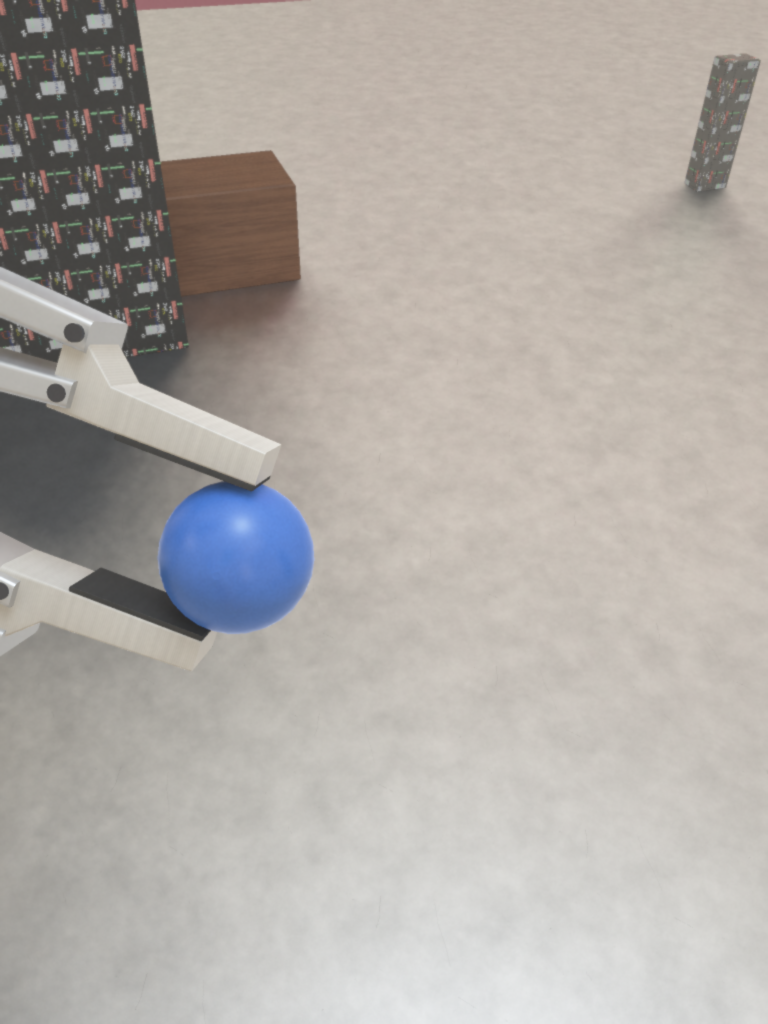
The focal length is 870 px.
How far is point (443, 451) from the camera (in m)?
1.678
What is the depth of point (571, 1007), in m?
0.941
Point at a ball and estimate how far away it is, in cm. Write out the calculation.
Pixel: (235, 557)
Opposite edges: (158, 552), (313, 564)
Apparent size = √((313 − 158)² + (564 − 552)²) = 155 px
Physical size ≈ 3.8 cm
Distance = focal length × physical size / apparent size = 870 × 3.8 / 155 = 21.3 cm
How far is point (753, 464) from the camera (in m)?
1.659
